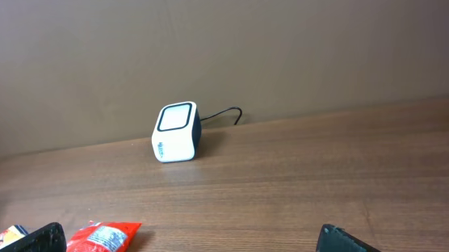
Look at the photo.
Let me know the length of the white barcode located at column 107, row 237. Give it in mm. 40 millimetres.
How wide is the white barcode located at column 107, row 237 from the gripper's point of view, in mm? 25 millimetres.
